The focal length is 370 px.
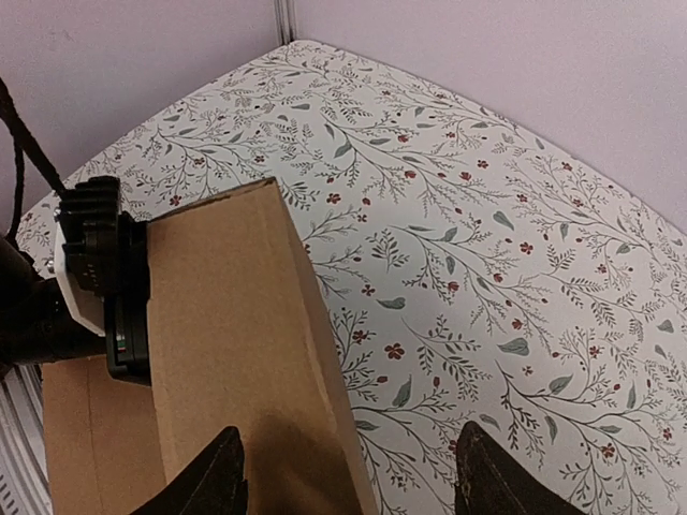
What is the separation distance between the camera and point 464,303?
0.35m

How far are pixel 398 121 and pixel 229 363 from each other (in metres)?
0.49

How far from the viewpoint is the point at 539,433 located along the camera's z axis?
10.84 inches

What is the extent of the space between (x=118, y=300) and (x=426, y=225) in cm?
32.5

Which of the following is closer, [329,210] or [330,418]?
[330,418]

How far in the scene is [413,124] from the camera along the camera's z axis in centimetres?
51.7

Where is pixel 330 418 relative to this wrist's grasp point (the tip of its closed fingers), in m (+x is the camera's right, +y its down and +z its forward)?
(-0.006, -0.004, 0.008)

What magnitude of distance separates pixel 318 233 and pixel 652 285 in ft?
1.42

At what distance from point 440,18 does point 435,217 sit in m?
0.35

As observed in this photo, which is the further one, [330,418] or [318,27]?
[318,27]

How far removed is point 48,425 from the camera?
25.4cm

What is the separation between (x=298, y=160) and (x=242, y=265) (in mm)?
371

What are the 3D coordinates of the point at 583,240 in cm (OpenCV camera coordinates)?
(30.0, -1.8, 39.5)

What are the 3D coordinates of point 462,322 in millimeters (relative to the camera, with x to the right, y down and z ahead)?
(114, 66, 342)

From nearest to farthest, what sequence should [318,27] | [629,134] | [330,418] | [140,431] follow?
1. [330,418]
2. [140,431]
3. [629,134]
4. [318,27]

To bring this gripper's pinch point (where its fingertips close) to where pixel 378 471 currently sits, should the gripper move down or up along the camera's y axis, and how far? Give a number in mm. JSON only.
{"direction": "down", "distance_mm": 127}

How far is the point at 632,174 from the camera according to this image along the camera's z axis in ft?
1.40

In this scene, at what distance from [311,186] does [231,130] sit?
0.18 m

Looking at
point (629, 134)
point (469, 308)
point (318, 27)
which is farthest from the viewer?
point (318, 27)

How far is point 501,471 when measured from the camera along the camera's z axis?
0.213 ft

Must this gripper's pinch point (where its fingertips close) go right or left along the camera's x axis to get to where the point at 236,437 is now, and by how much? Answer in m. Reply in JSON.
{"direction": "left", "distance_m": 0.031}

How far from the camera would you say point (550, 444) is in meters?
0.27

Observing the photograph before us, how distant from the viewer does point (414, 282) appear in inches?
14.51

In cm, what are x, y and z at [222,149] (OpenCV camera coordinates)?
(-17.6, -15.2, 49.3)

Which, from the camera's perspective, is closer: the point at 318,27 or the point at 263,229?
the point at 263,229

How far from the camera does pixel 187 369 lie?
0.350ft

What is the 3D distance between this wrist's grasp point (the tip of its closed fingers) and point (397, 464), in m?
0.22
